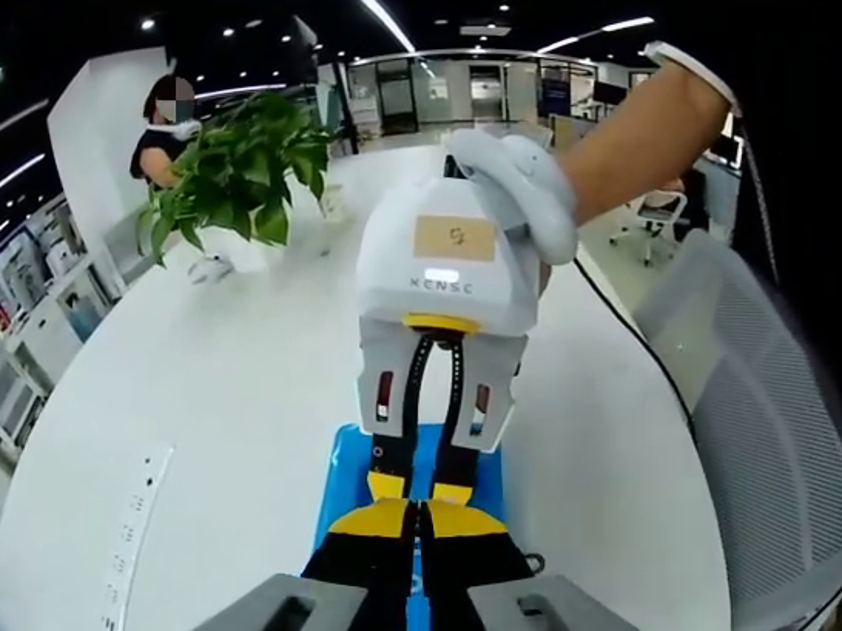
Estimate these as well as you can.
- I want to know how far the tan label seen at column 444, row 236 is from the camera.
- 9.9 cm
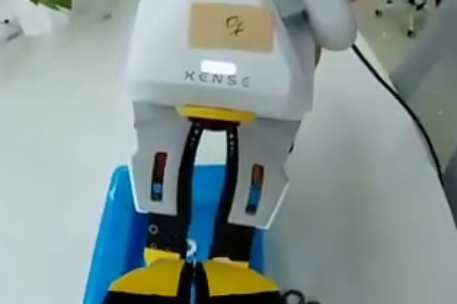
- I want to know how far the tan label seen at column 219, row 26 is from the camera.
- 8.9 cm
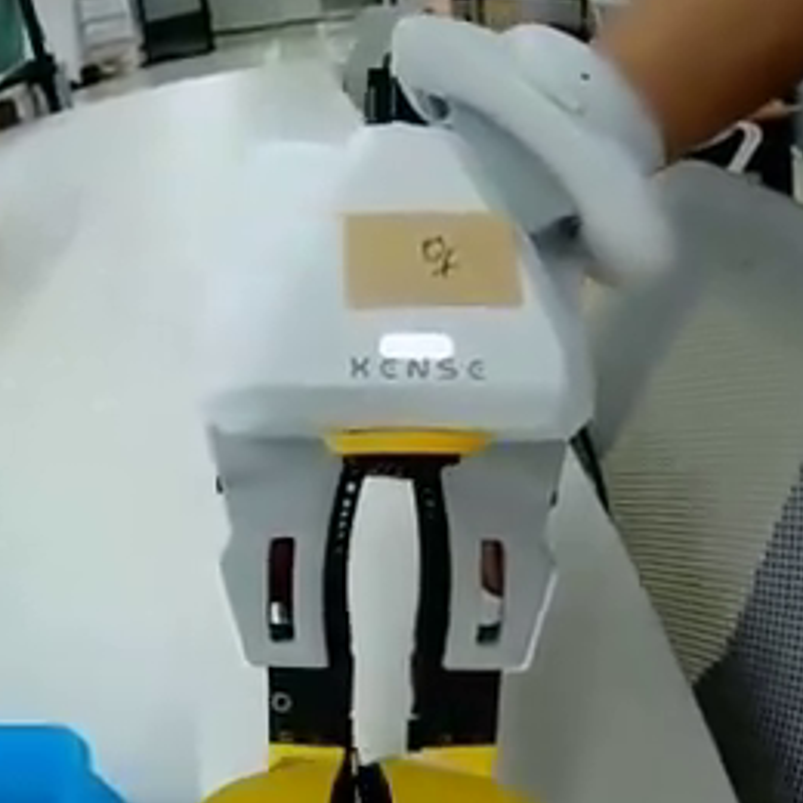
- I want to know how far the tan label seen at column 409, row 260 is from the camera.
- 9.0 cm
